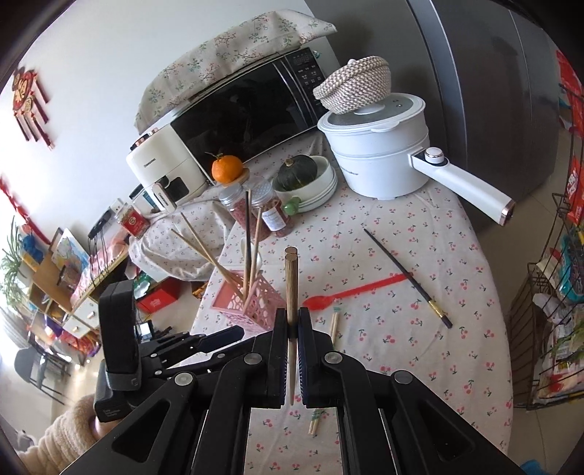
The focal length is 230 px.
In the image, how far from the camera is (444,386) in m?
0.198

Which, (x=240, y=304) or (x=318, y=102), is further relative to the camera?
(x=318, y=102)

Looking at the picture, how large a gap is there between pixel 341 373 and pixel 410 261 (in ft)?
1.065

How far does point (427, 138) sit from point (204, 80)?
21.30 inches

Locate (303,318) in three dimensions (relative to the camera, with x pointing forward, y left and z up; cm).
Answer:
(10.8, -0.5, -3.1)

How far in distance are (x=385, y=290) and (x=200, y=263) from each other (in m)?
0.711

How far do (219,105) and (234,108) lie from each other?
0.144ft

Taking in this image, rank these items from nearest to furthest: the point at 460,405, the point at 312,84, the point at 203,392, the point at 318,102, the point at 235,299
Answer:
the point at 203,392 → the point at 460,405 → the point at 235,299 → the point at 312,84 → the point at 318,102

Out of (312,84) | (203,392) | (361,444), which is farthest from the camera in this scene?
(312,84)

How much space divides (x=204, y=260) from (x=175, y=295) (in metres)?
0.449

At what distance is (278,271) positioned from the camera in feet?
1.503

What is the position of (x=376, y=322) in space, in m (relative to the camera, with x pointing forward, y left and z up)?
(0.305, -0.122, -0.095)

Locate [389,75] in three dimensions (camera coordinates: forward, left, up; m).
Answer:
(0.299, -0.185, 0.352)

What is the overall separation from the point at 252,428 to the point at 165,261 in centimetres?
72.3

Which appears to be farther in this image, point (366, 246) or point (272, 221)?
point (272, 221)

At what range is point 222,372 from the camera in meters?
0.068

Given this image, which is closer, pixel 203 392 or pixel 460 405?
pixel 203 392

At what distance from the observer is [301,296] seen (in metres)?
0.396

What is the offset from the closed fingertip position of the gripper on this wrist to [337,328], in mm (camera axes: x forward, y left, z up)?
(198, -66, -72)

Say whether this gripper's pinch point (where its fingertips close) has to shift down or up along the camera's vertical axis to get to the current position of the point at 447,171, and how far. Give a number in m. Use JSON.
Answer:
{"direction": "up", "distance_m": 0.171}

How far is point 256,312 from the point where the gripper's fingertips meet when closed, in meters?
0.206

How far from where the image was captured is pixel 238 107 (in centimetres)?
50.1

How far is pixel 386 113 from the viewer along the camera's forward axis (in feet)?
1.081

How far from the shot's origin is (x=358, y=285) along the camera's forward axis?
35.9cm

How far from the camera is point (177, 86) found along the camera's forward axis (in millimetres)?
397

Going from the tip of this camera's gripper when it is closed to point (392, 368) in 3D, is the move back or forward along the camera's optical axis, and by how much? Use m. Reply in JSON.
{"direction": "forward", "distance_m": 0.121}

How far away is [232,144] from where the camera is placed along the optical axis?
1.885 ft
